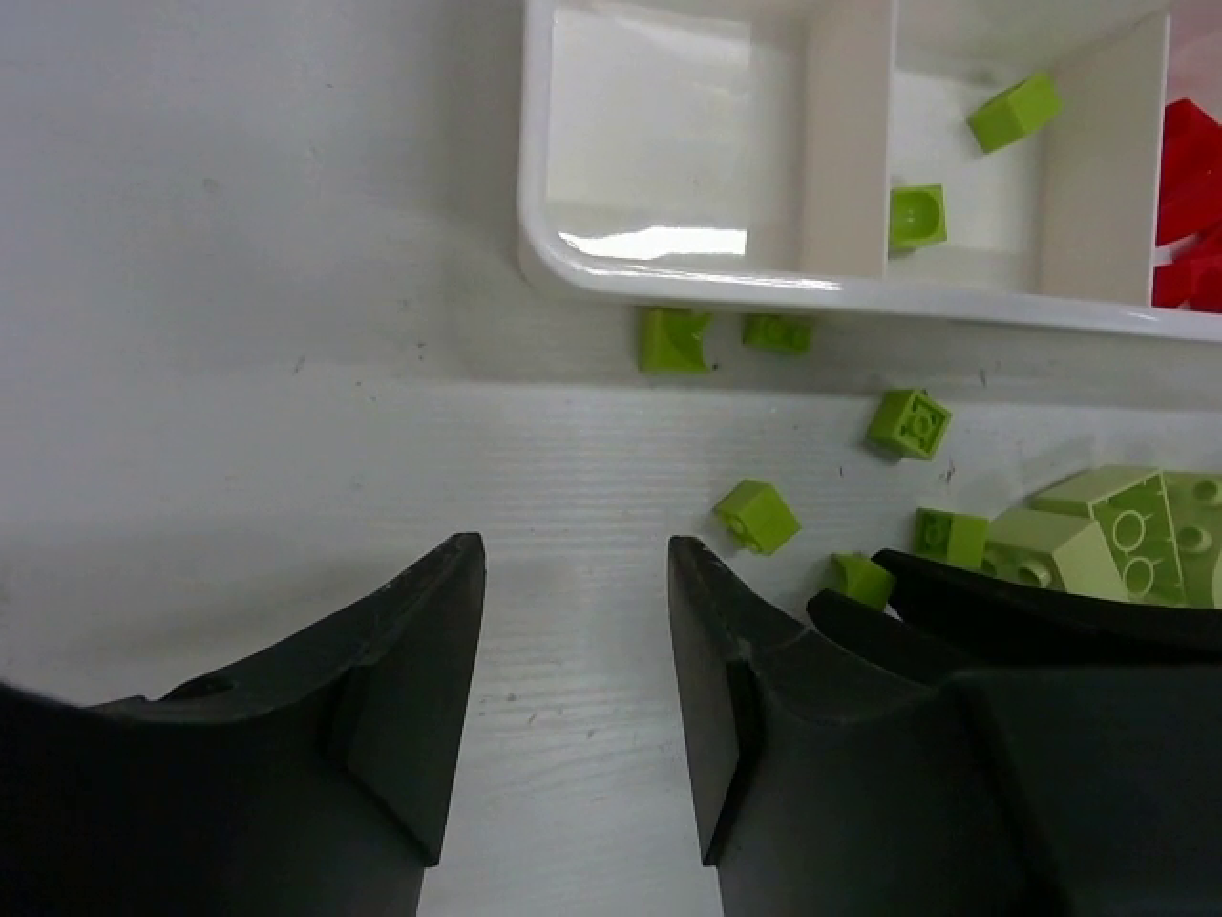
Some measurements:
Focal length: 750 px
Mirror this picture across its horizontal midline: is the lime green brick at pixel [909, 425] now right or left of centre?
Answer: right
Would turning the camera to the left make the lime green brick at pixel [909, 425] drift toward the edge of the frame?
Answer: yes
